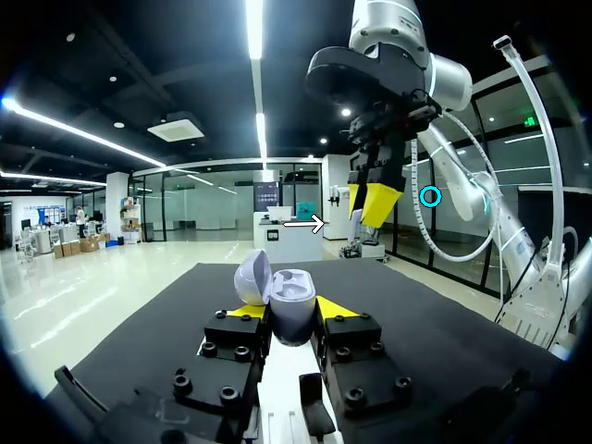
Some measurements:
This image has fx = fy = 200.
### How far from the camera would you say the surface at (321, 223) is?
About 2.70 meters.

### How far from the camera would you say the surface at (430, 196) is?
About 2.45 meters.

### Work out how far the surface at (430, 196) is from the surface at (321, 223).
About 1.76 meters.

